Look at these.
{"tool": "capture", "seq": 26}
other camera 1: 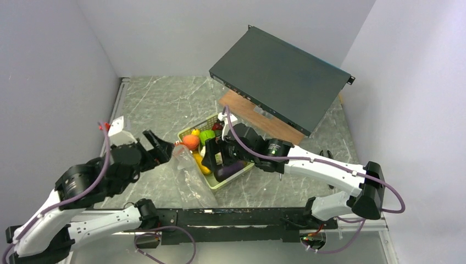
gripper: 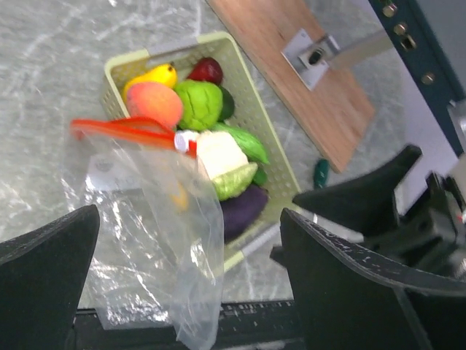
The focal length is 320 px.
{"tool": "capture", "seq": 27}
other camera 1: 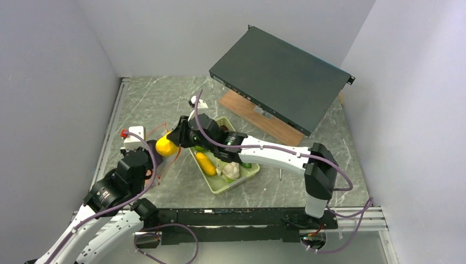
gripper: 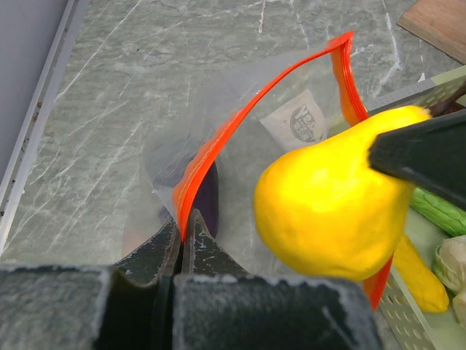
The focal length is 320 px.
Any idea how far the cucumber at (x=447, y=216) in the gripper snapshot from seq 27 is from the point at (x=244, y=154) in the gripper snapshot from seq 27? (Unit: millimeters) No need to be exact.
224 mm
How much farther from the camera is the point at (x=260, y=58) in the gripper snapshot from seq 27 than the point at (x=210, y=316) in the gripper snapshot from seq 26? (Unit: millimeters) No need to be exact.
128 mm
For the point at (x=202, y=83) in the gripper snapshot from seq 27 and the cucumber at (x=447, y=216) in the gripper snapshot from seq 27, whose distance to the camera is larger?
the point at (x=202, y=83) in the gripper snapshot from seq 27
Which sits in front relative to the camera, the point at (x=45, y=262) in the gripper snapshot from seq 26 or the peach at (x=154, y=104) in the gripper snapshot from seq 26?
the point at (x=45, y=262) in the gripper snapshot from seq 26
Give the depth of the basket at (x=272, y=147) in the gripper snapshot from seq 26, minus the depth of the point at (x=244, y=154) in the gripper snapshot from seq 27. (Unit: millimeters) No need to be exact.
99 mm
